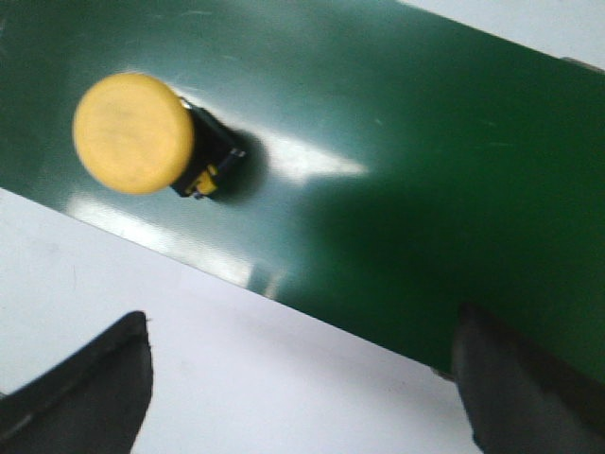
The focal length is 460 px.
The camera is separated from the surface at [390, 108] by 213 mm.
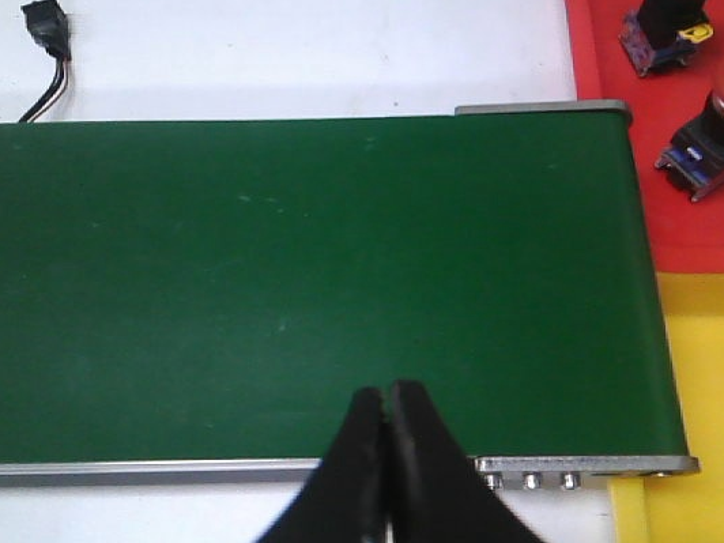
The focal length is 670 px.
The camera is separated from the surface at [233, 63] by 409 mm.
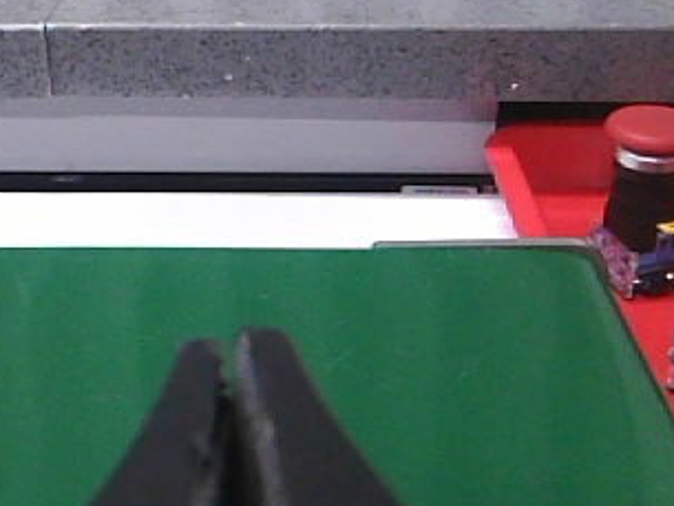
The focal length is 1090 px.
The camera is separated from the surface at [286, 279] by 372 mm.
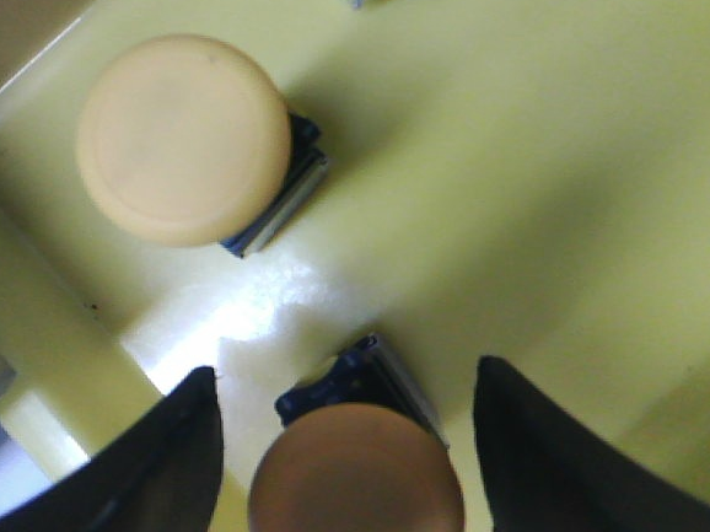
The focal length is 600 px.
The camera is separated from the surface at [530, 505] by 90 mm.
